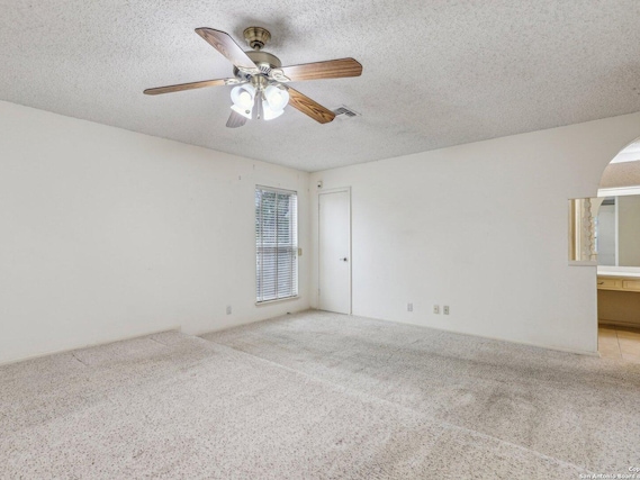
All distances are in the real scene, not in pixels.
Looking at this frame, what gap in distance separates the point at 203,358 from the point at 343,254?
292 cm

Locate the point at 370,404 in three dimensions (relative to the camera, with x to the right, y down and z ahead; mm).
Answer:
(323, 1054, 2117)

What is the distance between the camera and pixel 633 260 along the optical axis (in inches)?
187

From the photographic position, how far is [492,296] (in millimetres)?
4038

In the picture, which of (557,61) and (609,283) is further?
(609,283)

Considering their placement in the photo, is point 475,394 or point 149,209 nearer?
point 475,394

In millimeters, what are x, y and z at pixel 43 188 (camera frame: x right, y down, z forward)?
(-2581, -481, 3040)

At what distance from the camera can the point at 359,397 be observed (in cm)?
221

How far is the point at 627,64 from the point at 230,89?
288cm

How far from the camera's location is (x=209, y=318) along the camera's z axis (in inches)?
170

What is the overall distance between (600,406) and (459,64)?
2.63 meters

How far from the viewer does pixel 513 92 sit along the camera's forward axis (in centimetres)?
277

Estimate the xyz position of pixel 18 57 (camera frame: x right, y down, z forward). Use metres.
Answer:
(-2.03, -1.23, 2.19)

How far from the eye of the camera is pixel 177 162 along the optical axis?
13.2 ft

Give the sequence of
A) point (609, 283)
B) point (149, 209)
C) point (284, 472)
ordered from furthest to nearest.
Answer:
1. point (609, 283)
2. point (149, 209)
3. point (284, 472)

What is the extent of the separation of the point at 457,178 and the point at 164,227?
3707 millimetres

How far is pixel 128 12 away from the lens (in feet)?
5.82

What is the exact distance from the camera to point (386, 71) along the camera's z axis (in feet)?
7.94

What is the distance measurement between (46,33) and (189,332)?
324 cm

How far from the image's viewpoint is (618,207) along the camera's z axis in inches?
192

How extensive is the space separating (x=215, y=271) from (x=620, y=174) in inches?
230

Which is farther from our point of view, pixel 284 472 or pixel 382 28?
pixel 382 28

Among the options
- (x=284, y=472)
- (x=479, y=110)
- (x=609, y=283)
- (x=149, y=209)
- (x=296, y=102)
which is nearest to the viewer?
(x=284, y=472)
